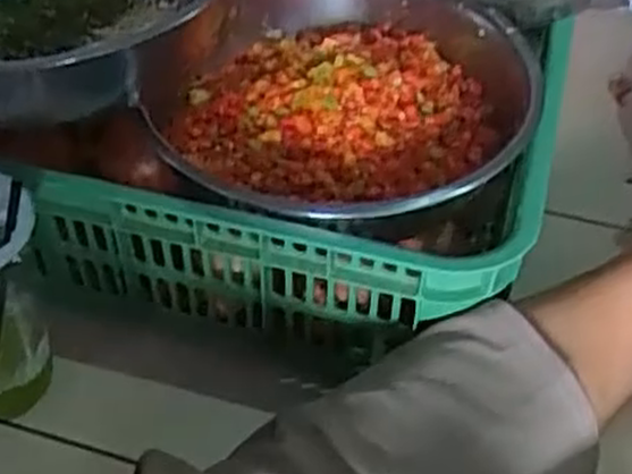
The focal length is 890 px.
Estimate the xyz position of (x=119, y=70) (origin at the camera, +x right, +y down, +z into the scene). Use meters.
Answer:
(-0.103, -0.087, 0.462)

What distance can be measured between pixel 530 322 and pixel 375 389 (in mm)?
102

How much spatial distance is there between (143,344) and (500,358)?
0.236 metres

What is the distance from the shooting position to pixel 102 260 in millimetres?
572

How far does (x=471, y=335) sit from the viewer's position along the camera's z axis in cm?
50.5

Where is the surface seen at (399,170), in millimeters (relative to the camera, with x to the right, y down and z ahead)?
(51, -41, 546)

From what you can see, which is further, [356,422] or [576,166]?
[576,166]

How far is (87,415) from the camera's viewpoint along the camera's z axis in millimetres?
563

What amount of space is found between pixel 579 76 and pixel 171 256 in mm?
394

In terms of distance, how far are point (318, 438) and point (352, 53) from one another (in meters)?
0.254

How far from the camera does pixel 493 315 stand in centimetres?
51.0

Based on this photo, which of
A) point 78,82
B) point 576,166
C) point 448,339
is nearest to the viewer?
point 78,82

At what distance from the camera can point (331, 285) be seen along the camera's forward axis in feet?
1.747

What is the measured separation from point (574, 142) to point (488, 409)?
11.77 inches

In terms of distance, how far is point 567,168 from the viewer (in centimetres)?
68.5

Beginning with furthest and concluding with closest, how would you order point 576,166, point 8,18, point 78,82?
1. point 576,166
2. point 8,18
3. point 78,82

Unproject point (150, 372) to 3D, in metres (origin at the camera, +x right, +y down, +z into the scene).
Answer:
(-0.109, 0.089, 0.586)

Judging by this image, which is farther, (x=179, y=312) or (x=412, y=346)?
(x=179, y=312)

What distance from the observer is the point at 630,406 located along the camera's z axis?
0.562 m

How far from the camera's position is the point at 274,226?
49.4 cm

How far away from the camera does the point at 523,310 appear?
526 mm

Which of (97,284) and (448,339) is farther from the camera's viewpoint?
(97,284)

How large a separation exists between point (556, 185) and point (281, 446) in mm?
332
